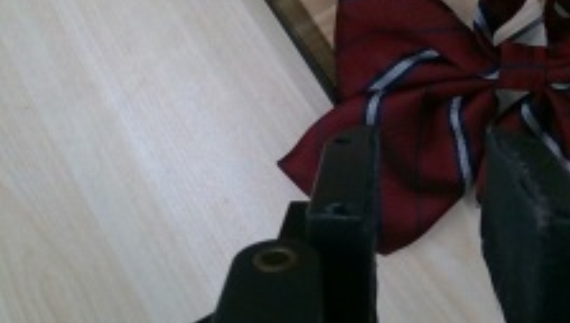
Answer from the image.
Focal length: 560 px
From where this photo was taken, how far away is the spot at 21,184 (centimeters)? roughly 28.2 centimeters
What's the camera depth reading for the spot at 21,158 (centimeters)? roughly 28.2 centimeters
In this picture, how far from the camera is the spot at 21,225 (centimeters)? roughly 28.1 centimeters
